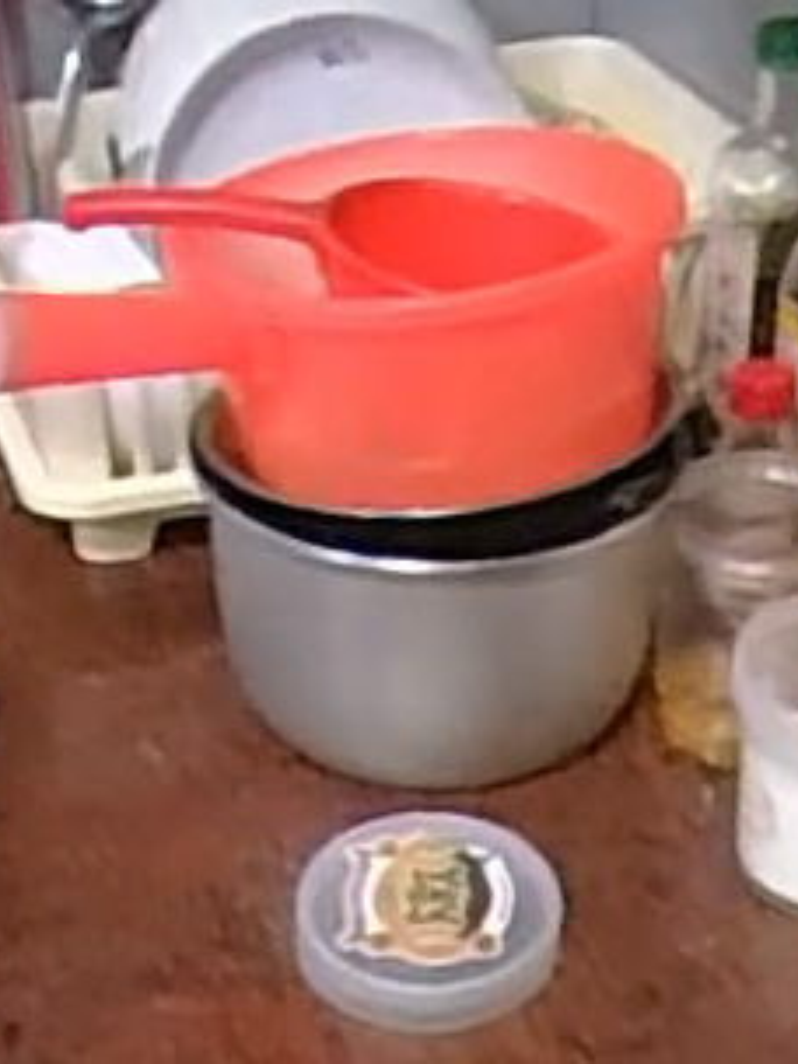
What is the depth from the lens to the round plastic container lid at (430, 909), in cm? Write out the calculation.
Opposite edges: (294, 922), (564, 922)
Actual size across the line of sight ≈ 10.8 cm
Size in pixels = 564 − 294 = 270 px
Focal length ≈ 1960 px
Depth = focal length × actual size / size in pixels = 1960 × 10.8 / 270 = 78.4 cm
